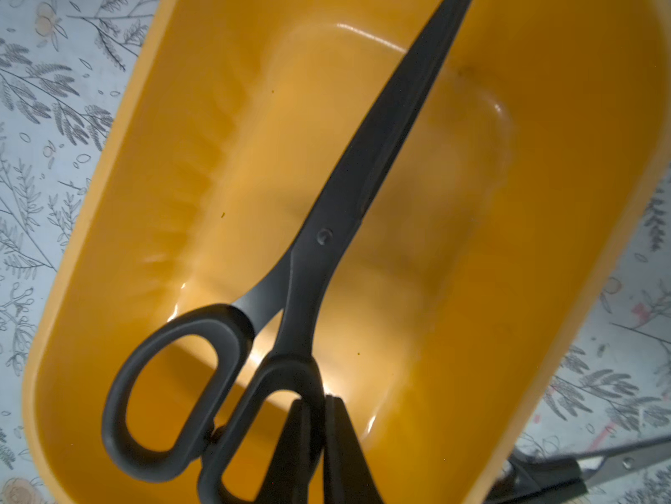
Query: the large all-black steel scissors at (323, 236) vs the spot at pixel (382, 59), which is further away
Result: The spot at pixel (382, 59)
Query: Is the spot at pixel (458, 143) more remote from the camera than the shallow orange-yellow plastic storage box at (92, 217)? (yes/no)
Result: Yes
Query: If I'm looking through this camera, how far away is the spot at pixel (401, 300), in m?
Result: 0.155 metres
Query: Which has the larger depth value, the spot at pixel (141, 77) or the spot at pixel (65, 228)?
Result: The spot at pixel (65, 228)
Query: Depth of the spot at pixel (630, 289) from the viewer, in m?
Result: 0.159 metres
